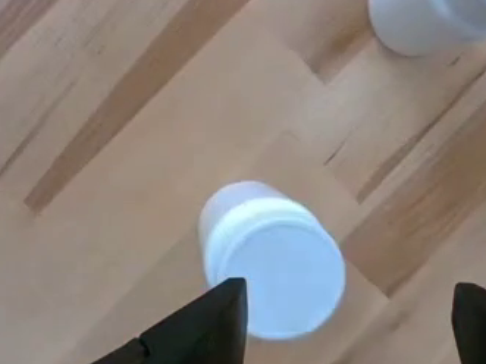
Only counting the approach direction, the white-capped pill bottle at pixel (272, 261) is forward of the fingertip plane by 2.1 centimeters.
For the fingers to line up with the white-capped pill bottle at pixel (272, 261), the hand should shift 2.2 centimeters to the left.
